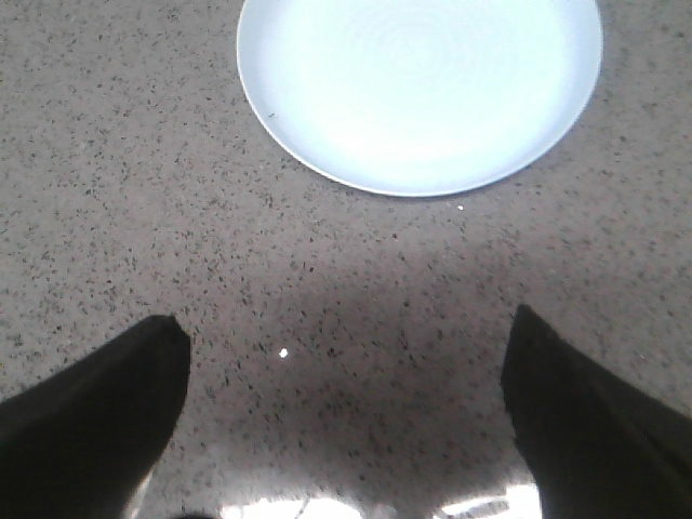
When you look at this picture and think about how far things are from the camera, which would you say is nearer, the surface at (343, 120) or the surface at (454, 492)? Answer in JSON. Answer: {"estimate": "surface at (454, 492)"}
What's the spatial distance between the surface at (417, 134) and the surface at (345, 165)? Measure in cm. Answer in JSON. Answer: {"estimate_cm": 4}
Order the surface at (345, 165) and the surface at (529, 389) by distance to the camera: which is closest? Answer in JSON. Answer: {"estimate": "surface at (529, 389)"}
Estimate how far from the lens the surface at (646, 241) is. Measure in cm. Answer in JSON. Answer: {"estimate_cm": 25}
Report the depth value at the surface at (417, 134). Measure in cm. Answer in JSON. Answer: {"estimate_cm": 28}
